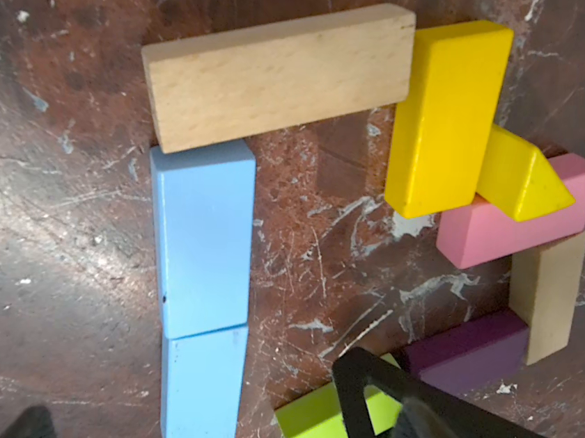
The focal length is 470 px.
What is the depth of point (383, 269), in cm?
19.5
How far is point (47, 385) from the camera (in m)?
0.171
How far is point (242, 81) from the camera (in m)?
0.124
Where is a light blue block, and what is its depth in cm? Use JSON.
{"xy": [202, 359], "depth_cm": 16.6}
